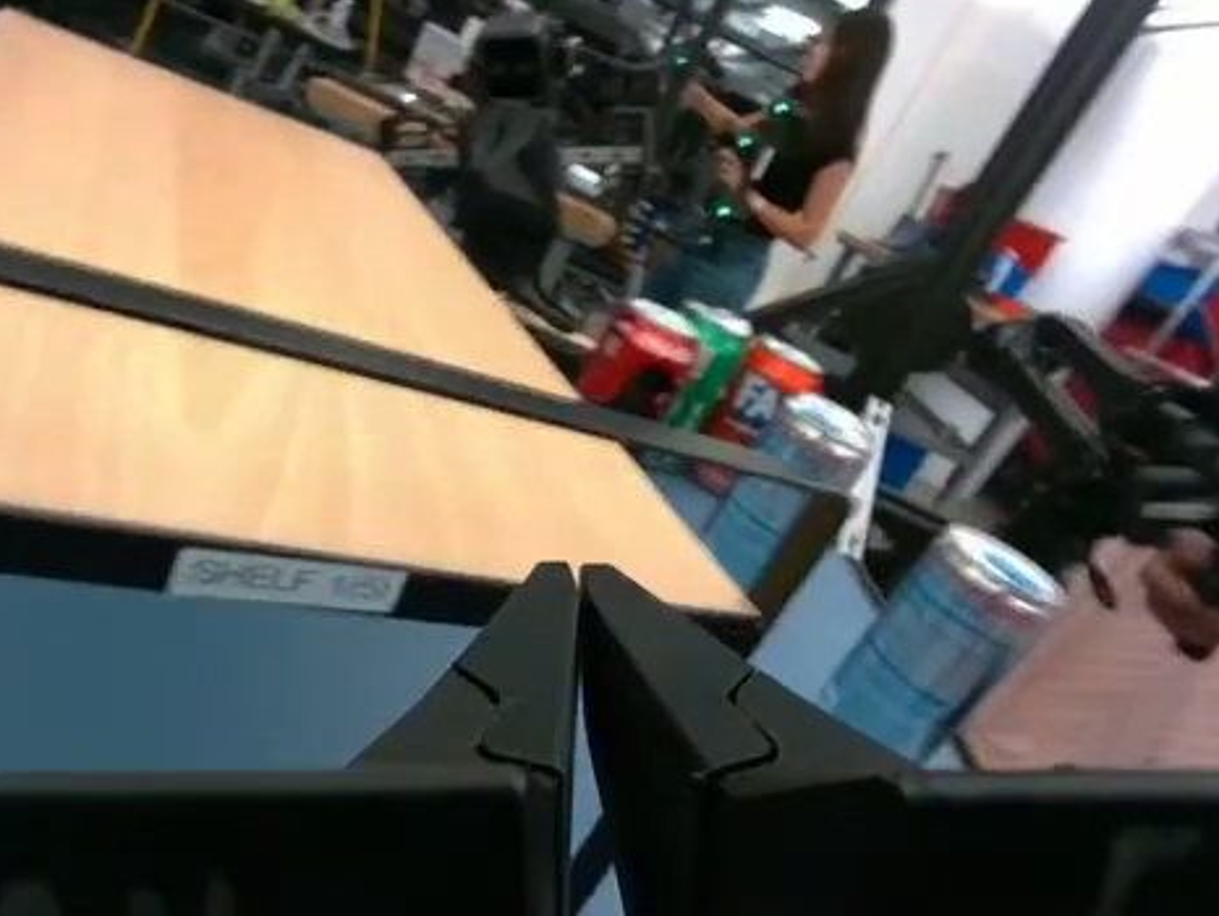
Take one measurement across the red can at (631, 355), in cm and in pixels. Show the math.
Real size ≈ 6.2 cm
Endpoints: (603, 338), (679, 383)
Size in the image = √((679 - 603)² + (383 - 338)²) = 88 px
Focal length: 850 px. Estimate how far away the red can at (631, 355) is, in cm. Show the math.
Distance from the camera = focal length × real size / size in the image = 850 × 6.2 / 88 = 59.9 cm
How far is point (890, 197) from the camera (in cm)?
451.9
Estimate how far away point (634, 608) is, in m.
0.09
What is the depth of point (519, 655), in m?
0.08
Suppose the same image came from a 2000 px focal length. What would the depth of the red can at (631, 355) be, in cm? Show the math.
Distance from the camera = focal length × real size / size in the image = 2000 × 6.2 / 88 = 140.9 cm
